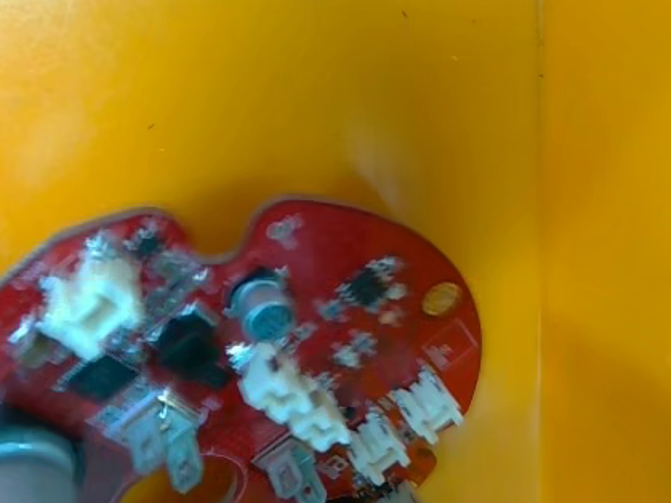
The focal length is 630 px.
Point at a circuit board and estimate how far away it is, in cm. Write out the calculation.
Location: (168, 434)
Edge pixels: (62, 435), (479, 356)
Size in pixels = sqrt((479 - 62)^2 + (435 - 356)^2) = 424 px
Actual size: about 6.4 cm
Depth = focal length * actual size / size in pixels = 630 * 6.4 / 424 = 9.5 cm
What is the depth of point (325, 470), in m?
0.104
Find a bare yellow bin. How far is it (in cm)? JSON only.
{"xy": [535, 32], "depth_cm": 9.7}
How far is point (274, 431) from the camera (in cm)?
9.5
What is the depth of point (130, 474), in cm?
9.1
